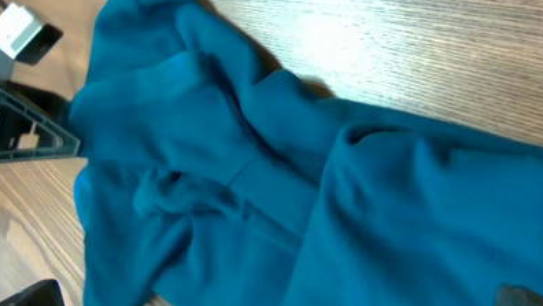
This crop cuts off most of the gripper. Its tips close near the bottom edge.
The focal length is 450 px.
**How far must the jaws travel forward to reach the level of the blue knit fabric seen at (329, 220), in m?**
0.118 m.

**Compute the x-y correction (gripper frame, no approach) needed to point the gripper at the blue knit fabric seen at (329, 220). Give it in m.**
0.021 m right, 0.060 m down.

